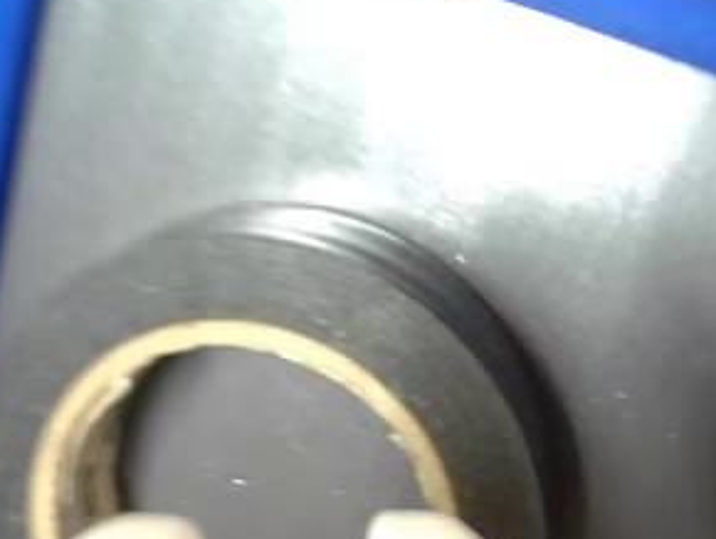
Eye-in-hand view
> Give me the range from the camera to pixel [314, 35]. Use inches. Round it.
7 inches
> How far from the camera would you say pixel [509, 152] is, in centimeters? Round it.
18 centimeters
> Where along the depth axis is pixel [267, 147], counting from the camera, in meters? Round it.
0.18 meters
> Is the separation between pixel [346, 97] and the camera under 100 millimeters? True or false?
false
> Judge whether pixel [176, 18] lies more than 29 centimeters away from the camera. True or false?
false
